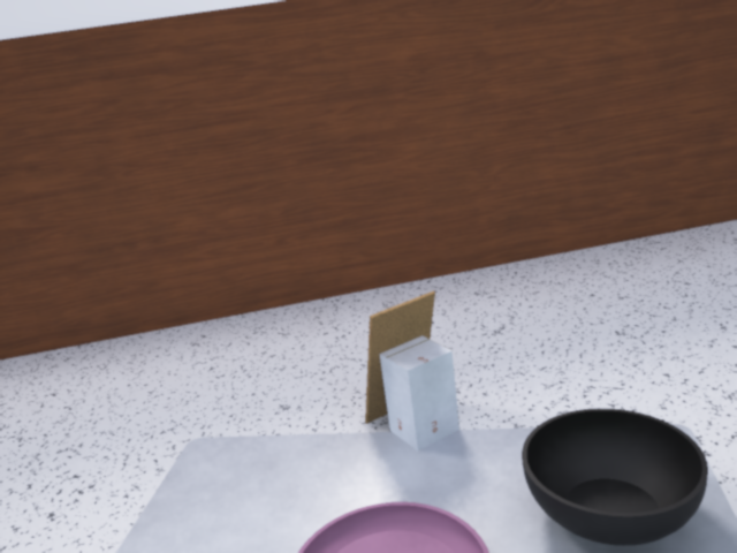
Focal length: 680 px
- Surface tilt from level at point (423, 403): 90 degrees
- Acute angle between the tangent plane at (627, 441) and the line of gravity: 27 degrees
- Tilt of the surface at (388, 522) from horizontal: 25 degrees
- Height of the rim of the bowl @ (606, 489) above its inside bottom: 52 mm
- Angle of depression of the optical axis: 21 degrees
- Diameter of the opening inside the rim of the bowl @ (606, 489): 134 mm
